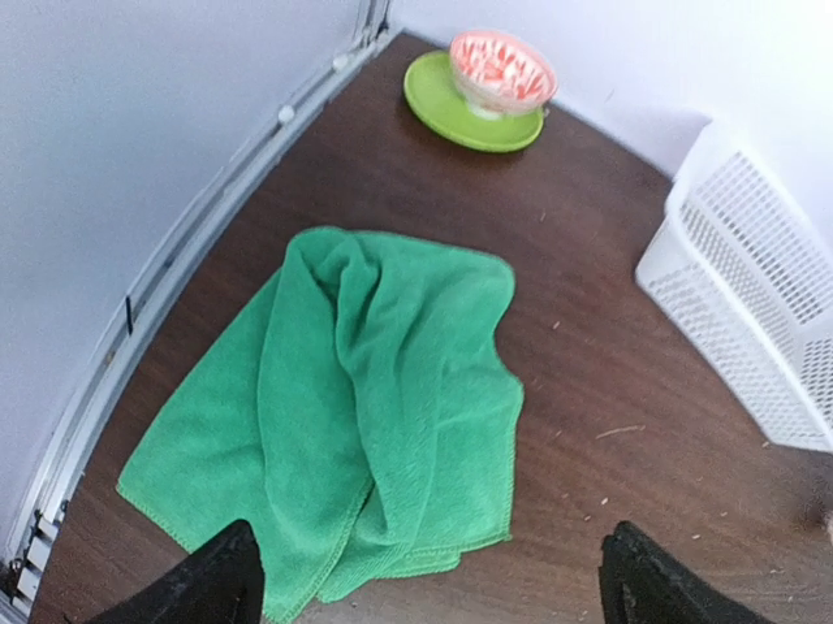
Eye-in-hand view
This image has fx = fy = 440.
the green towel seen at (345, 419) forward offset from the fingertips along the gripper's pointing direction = 165mm
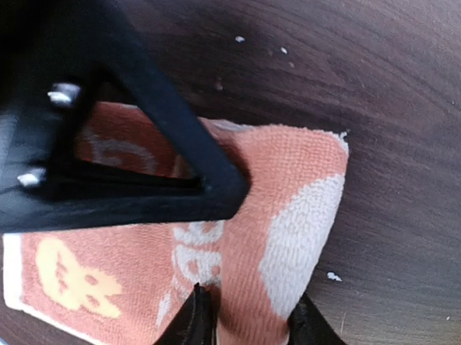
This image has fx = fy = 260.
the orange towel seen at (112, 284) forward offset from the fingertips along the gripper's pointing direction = 8mm
